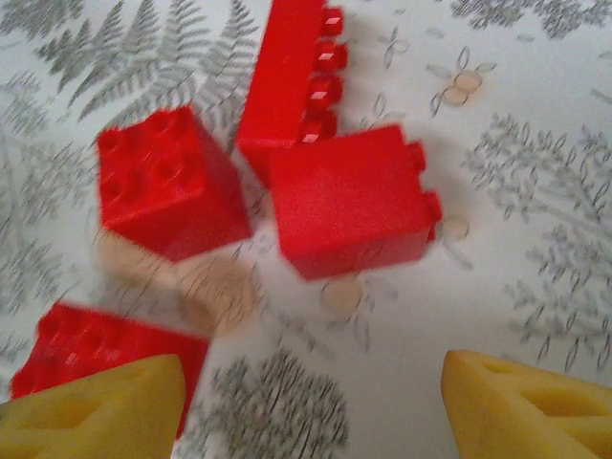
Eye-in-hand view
1. In a copy of this image mirrored left-to-right, is the long brick @ (288,86) to the right or left of the square brick @ (167,183)?
A. left
B. right
A
2. If this photo were flipped top-to-bottom, which side of the square brick @ (167,183) would the long brick @ (288,86) be on: left or right?
A. left
B. right
B
